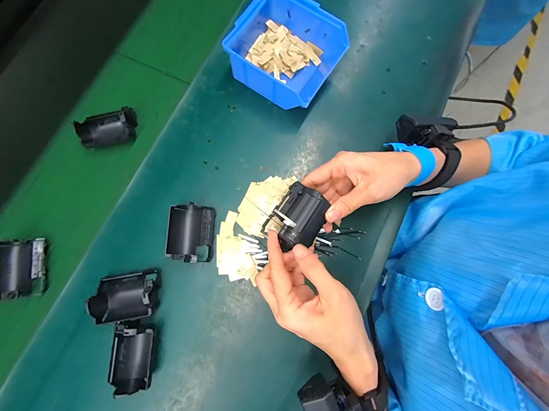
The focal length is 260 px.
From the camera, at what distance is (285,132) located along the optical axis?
0.387 metres

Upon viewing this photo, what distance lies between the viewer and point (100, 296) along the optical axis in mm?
319

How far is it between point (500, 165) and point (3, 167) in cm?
81.7

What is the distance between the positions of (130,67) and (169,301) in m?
0.360

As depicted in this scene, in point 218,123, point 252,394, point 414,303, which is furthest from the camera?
point 218,123

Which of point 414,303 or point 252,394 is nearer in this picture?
point 414,303

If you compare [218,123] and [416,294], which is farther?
[218,123]

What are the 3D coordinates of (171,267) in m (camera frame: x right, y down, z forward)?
(-0.133, 0.080, 0.340)

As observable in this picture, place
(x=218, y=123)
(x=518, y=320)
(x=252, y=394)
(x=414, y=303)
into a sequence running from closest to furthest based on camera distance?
1. (x=518, y=320)
2. (x=414, y=303)
3. (x=252, y=394)
4. (x=218, y=123)

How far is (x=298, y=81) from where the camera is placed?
0.395 metres

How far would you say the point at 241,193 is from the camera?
363mm

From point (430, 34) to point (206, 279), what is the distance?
0.513 metres

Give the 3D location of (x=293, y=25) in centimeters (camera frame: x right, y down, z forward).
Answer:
(2.8, -26.7, 39.1)

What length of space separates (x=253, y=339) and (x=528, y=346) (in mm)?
262

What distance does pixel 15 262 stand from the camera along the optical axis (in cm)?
33.0

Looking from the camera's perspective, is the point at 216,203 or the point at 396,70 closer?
the point at 216,203

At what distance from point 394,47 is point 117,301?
53.8 cm

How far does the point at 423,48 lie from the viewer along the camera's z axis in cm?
42.5

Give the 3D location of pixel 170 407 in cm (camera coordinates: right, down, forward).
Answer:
(-12.4, 24.1, 31.4)

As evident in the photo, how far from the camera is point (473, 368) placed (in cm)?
18.9

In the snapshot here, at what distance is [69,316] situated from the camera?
12.60 inches

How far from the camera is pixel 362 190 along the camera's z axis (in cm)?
28.0

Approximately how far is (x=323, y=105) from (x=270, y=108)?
0.081 meters
